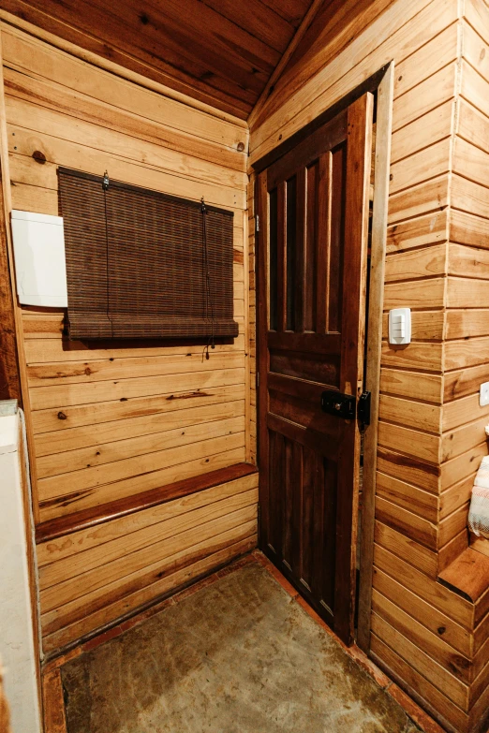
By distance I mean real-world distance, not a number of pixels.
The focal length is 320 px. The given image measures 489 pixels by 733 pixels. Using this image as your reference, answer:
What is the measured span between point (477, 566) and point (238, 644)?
1.16 meters

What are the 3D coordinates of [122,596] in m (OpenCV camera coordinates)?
(-0.66, 1.24, 1.73)

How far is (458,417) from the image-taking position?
1.23 metres

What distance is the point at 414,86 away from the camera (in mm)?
1166

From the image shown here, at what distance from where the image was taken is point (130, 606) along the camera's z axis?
5.78 feet

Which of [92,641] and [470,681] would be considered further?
[92,641]

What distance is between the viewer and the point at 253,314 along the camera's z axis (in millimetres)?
2162

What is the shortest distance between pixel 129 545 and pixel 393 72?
2.46m

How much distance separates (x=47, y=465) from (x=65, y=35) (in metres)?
2.02

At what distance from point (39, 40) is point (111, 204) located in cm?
70

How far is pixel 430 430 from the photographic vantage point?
1.21 metres

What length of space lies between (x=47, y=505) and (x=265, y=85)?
2608 millimetres

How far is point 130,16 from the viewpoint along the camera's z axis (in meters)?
1.48

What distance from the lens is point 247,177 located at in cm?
212

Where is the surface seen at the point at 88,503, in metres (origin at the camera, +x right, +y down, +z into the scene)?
(-0.84, 0.73, 1.72)

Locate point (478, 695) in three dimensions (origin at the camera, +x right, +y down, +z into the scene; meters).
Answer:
(0.89, 1.25, 1.22)

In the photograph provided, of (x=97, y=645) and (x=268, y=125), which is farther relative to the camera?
(x=268, y=125)

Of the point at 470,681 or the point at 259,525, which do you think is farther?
the point at 259,525

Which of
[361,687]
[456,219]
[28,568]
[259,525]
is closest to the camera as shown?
[28,568]

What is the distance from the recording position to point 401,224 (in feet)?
4.08

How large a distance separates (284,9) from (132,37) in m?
0.75

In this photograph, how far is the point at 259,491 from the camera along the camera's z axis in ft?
7.26

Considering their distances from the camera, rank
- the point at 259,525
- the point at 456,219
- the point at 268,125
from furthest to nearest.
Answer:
1. the point at 259,525
2. the point at 268,125
3. the point at 456,219
